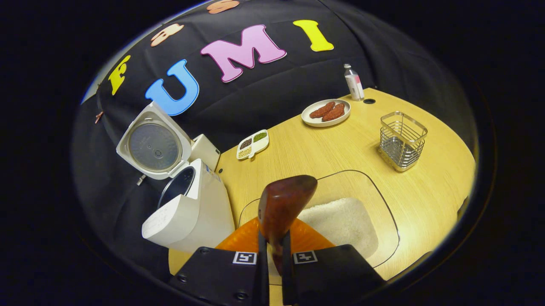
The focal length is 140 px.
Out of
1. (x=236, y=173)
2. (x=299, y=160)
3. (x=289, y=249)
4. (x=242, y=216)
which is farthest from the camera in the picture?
(x=236, y=173)

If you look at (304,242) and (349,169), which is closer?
(304,242)

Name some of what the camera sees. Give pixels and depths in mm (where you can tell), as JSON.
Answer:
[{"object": "small bottle", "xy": [353, 83], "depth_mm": 412}, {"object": "clear shallow container", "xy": [383, 204]}, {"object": "white rice", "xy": [340, 223]}, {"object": "wire chopstick holder", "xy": [402, 140]}, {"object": "rice cooker", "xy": [187, 212], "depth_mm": 167}]

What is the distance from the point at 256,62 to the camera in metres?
0.509

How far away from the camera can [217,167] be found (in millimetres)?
597

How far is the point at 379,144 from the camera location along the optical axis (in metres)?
0.279

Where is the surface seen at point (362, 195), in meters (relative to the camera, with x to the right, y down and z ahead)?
(0.180, 0.089, 0.221)

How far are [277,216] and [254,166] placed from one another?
1.289ft

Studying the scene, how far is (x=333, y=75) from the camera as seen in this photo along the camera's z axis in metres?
0.586

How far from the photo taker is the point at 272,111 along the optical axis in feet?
2.253

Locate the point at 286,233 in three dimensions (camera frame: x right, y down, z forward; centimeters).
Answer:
(1.1, 7.1, 9.5)

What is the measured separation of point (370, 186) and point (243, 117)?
0.654 metres

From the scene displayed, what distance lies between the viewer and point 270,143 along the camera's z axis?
0.539m

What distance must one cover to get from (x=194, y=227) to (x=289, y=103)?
2.321 feet

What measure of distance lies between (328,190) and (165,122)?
0.462 metres

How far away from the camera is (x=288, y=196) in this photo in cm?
7.6

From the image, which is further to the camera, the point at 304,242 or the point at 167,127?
the point at 167,127

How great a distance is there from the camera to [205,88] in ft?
1.764
